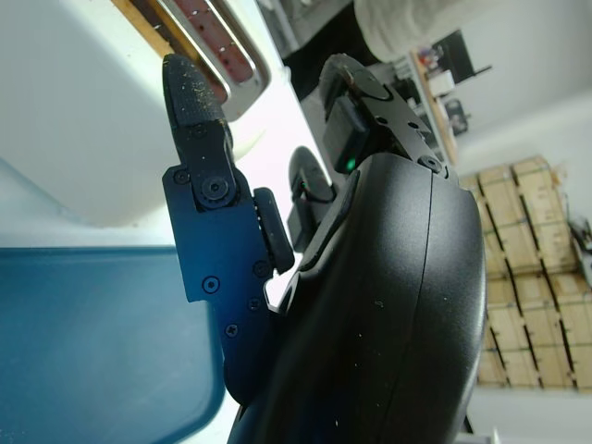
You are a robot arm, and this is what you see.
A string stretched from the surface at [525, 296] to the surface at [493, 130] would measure 174 cm.
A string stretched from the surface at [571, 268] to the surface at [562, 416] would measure 145 cm.
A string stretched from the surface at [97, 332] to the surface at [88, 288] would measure 3 cm.
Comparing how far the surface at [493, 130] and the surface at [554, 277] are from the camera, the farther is the surface at [493, 130].
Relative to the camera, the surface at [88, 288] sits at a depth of 21 cm.
